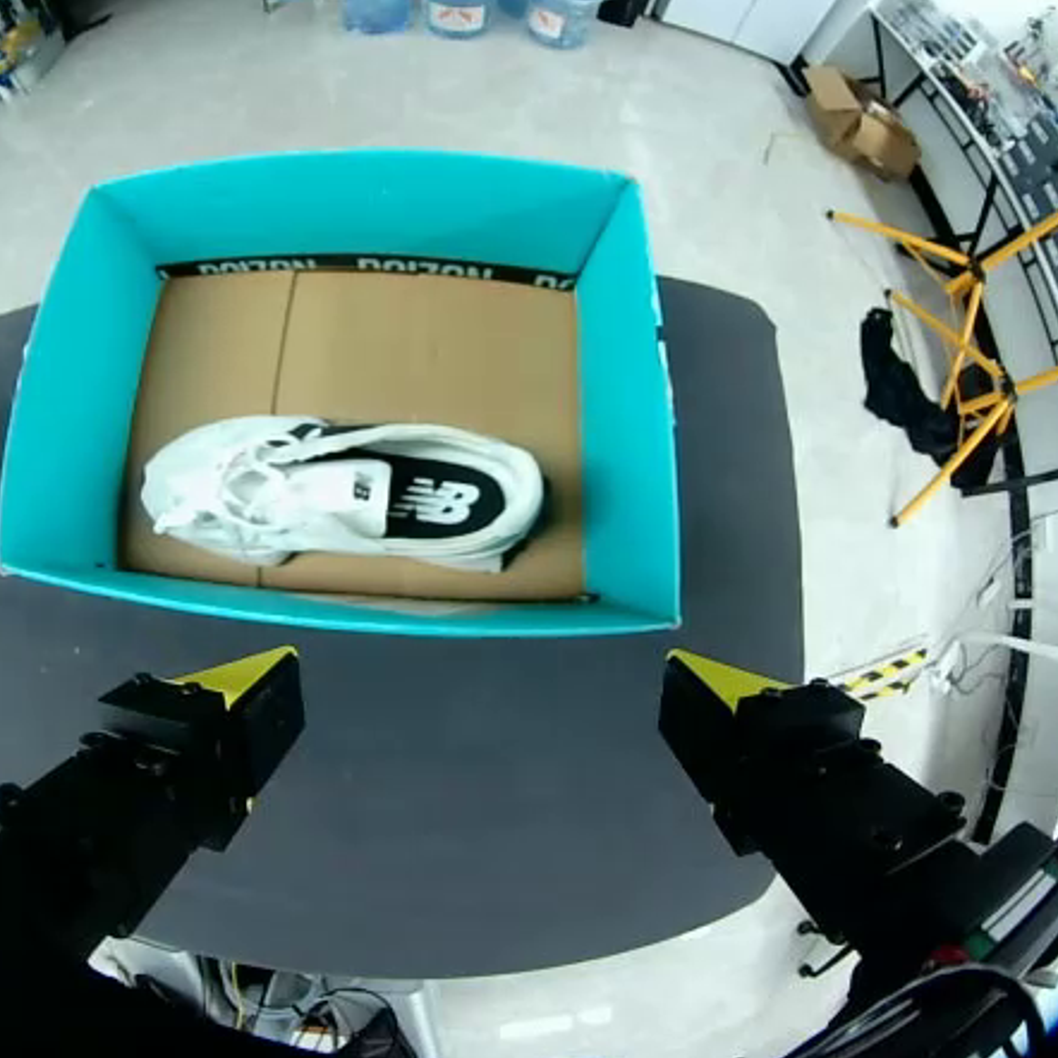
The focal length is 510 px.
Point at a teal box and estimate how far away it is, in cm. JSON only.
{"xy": [563, 226], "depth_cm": 34.4}
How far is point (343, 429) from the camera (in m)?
0.313
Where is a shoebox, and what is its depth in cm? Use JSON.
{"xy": [472, 293], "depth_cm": 41.8}
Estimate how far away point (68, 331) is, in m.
0.256
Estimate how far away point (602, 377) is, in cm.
36.1
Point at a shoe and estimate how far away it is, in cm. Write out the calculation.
Location: (259, 489)
Edges: (340, 552), (344, 427)
Size in the image = √((344 - 340)² + (552 - 427)²) = 125 px
Actual size ≈ 7.8 cm
Distance from the camera = focal length × actual size / size in the image = 510 × 7.8 / 125 = 31.8 cm
